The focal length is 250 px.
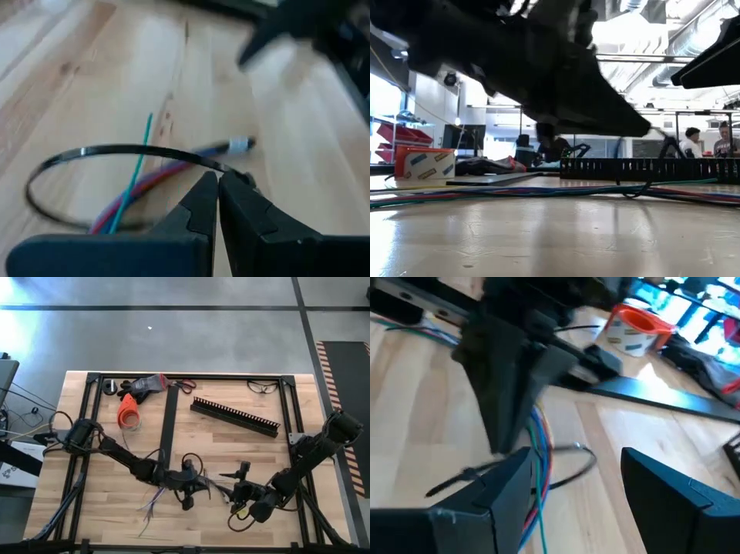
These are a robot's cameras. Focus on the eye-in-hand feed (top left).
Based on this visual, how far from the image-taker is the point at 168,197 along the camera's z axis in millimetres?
165

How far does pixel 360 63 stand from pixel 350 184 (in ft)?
1.068

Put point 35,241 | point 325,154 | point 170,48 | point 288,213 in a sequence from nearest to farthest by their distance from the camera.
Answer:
point 35,241, point 288,213, point 325,154, point 170,48

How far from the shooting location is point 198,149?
0.654ft

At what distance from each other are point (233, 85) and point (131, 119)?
124 millimetres

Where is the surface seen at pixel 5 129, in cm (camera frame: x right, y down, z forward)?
(-12.2, -0.6, 17.2)

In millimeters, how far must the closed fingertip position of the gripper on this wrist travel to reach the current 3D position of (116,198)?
75

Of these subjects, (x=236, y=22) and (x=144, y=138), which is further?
(x=236, y=22)

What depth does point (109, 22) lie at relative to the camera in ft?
0.990

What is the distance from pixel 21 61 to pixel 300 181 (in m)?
0.260

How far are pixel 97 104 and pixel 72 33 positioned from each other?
0.376 ft

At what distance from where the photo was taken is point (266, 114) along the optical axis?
250 millimetres

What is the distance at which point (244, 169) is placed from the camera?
7.70 inches

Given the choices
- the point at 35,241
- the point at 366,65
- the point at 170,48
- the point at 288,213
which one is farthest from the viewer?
the point at 366,65

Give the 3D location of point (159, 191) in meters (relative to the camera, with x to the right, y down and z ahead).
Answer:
(-0.017, 0.035, 0.167)

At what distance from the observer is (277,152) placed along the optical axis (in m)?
0.217

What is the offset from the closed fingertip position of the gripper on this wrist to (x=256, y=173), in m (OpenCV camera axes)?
(0.043, 0.008, 0.087)

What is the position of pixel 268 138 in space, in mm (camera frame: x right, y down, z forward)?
(77, 0, 227)

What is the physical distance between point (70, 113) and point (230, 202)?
15.9cm

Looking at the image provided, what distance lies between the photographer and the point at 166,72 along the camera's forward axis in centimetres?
26.0

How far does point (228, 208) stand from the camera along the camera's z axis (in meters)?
0.082

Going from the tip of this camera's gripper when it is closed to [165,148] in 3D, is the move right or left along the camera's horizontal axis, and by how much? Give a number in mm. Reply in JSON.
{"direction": "left", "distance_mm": 28}

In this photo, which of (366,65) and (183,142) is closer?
(183,142)

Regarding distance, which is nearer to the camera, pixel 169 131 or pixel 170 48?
pixel 169 131

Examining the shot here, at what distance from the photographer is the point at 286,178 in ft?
0.655

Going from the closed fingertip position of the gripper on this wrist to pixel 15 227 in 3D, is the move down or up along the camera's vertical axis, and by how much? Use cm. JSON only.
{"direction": "down", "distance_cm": 2.7}

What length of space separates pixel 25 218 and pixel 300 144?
0.220m
